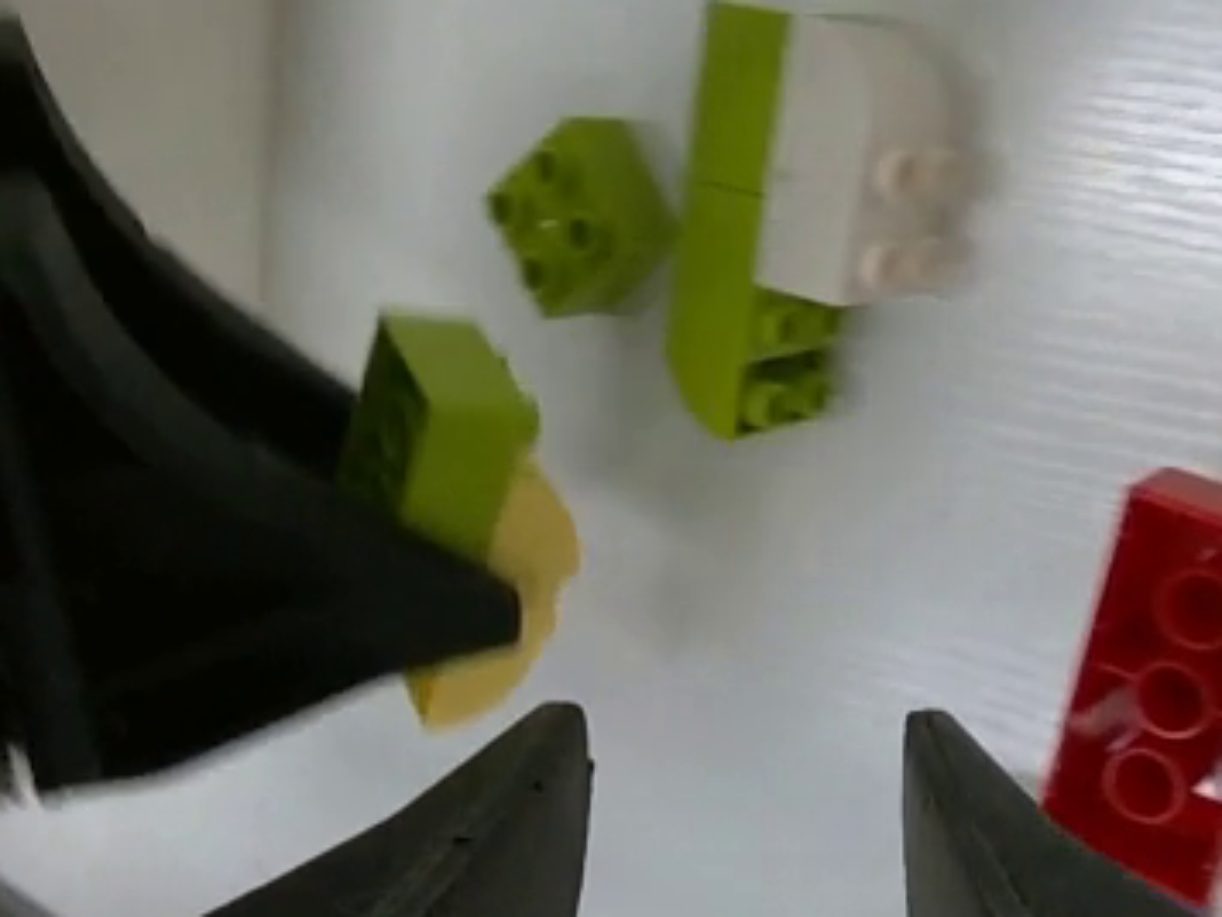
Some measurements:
<question>To grasp the small lime green brick at (581, 218), what opening width is needed, in cm? Roughly is fine.</question>
<answer>3cm</answer>
